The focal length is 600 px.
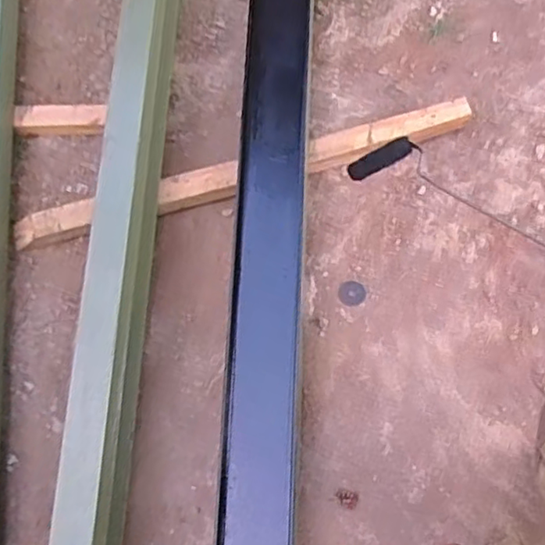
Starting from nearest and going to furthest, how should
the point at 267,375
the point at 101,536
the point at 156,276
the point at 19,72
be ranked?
1. the point at 101,536
2. the point at 267,375
3. the point at 156,276
4. the point at 19,72

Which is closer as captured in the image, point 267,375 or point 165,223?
point 267,375

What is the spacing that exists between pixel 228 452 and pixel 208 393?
18.4 cm

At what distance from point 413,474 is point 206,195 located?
0.790m

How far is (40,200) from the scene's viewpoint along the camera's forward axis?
1.600m

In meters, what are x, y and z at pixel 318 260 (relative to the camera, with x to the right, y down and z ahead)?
(0.115, -0.019, 1.405)

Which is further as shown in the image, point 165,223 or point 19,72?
point 19,72

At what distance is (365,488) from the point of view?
1.193m

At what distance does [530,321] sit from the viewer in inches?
51.85

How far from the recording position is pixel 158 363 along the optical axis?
1.363 meters

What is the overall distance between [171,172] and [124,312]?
15.83 inches

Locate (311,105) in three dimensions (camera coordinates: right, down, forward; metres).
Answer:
(0.110, -0.406, 1.582)

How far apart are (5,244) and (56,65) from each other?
20.71 inches

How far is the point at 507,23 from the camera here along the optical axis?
1632 millimetres

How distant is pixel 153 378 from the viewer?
4.413ft

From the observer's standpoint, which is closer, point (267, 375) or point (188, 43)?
point (267, 375)

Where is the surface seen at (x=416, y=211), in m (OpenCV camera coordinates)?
(0.354, -0.138, 1.443)

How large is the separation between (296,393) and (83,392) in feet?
1.425

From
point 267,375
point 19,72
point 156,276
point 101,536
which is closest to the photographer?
point 101,536

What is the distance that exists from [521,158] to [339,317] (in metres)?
0.616

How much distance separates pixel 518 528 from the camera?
1.115 m

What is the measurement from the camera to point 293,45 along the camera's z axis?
5.432 ft

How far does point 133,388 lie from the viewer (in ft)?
4.344
